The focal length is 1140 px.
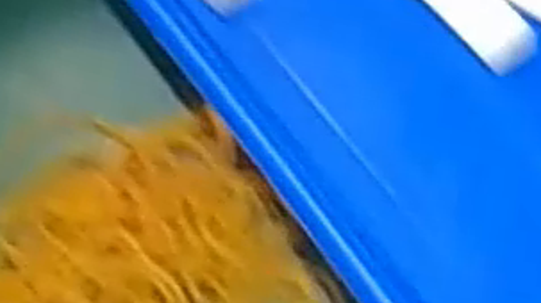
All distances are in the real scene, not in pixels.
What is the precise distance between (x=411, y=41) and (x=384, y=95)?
0.025m

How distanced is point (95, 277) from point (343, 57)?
0.390 feet

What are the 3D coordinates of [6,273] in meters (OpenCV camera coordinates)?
(-0.085, 0.039, 0.384)

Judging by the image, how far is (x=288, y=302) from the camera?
14.99 inches

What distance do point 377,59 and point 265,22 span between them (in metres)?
0.045

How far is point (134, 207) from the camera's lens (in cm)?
38.3

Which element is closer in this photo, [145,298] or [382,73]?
[145,298]

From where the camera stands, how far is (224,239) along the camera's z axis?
0.382 m

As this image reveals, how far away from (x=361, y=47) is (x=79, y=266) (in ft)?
0.422

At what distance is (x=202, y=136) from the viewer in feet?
1.341

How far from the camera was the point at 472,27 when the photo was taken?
41.4 cm

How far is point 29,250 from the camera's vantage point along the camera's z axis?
384 millimetres

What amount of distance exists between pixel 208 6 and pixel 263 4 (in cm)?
2.1

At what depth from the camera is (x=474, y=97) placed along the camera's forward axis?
0.406 metres

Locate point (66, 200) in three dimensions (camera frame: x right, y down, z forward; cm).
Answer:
(-6.6, 1.6, 38.7)

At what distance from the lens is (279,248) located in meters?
0.384

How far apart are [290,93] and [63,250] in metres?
0.096

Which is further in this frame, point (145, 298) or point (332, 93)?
point (332, 93)

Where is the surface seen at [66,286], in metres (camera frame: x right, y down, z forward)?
(-0.065, 0.043, 0.378)

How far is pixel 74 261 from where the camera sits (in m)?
0.379

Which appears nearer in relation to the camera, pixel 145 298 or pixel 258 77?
pixel 145 298
